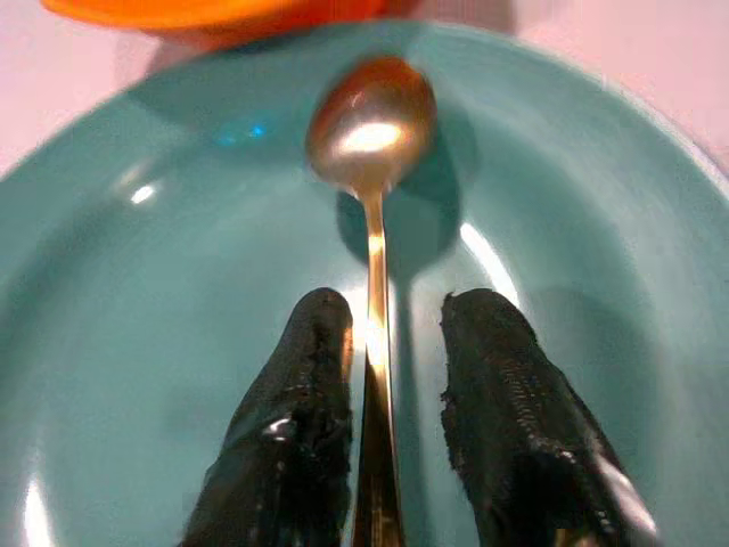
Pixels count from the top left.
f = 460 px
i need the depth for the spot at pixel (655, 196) Its depth is about 10.7 cm.
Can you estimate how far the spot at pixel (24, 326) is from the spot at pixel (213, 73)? roughly 10.0 cm
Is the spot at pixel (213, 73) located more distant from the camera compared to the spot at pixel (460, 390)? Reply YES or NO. YES
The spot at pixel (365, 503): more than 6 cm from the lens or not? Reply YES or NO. YES
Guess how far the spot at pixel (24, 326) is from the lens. About 14.1 cm from the camera.
